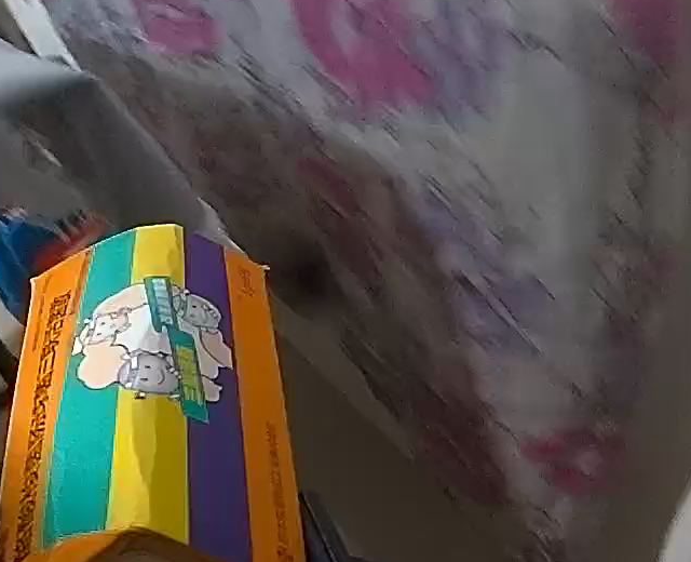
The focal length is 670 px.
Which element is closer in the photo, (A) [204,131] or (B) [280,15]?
(B) [280,15]

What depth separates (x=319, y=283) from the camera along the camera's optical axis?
0.603 m

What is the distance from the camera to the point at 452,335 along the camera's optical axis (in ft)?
1.144

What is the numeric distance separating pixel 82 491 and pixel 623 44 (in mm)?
185

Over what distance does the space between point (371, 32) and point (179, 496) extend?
0.766 ft

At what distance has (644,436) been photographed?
0.392 meters

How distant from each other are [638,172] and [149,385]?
0.594 feet

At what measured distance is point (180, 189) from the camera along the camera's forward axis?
330 mm

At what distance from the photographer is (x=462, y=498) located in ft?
1.478

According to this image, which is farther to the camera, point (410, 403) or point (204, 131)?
point (204, 131)

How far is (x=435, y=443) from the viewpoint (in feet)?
1.476

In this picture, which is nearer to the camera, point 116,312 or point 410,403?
point 116,312

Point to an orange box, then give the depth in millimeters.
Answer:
(141, 427), 94 millimeters

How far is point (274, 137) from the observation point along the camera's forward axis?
1.594 ft

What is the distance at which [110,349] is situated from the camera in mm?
111

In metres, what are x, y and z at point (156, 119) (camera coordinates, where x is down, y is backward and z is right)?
(-0.177, -0.684, -0.197)

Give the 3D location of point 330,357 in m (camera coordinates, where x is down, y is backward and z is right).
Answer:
(0.107, -0.942, -0.020)

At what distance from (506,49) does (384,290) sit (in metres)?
0.250
